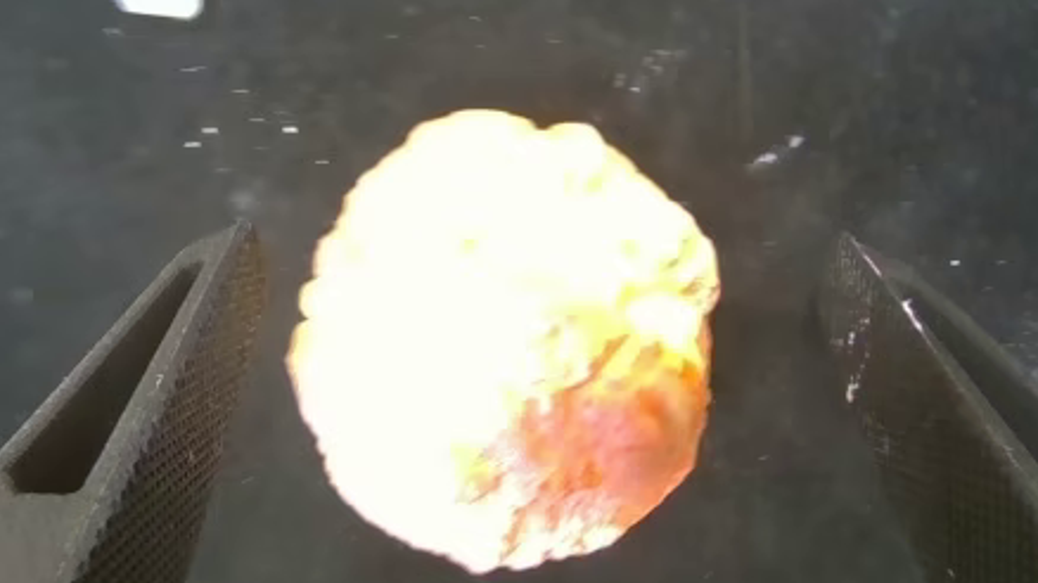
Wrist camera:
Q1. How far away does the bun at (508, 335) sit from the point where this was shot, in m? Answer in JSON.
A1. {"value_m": 0.111}

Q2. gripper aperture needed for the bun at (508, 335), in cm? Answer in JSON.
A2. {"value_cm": 6.8}

